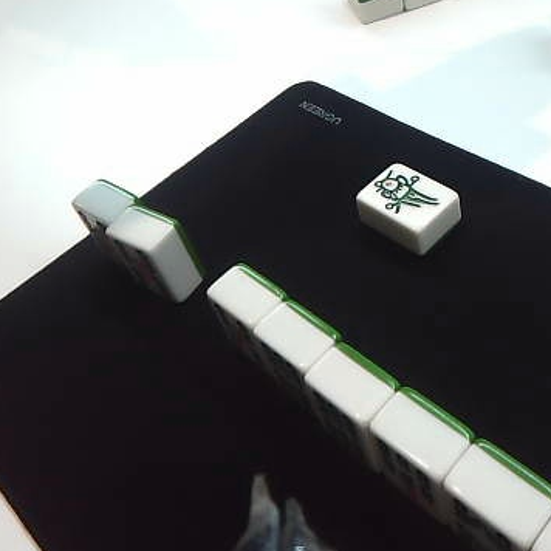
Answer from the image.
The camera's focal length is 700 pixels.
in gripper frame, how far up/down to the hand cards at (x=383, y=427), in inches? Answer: It's 4.1 in down.
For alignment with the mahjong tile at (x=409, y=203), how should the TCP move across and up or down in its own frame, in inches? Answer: It's 1.4 in right and 3.4 in down.
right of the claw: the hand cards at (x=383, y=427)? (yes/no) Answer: Yes
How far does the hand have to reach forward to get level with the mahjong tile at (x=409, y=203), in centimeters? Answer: About 24.5 cm along the axis.
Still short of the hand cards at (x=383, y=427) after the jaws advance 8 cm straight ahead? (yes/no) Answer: Yes
